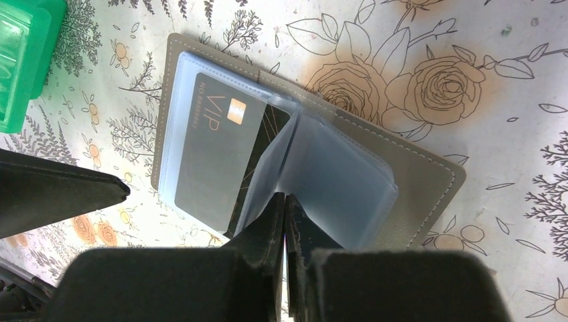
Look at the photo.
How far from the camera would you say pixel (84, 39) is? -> That's 8.0 in.
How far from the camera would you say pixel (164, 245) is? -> That's 9.0 in.
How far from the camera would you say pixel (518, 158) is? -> That's 4.2 in.
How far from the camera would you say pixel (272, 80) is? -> That's 5.7 in.
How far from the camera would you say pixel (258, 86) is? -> That's 5.7 in.
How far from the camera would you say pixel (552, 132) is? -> That's 3.9 in.
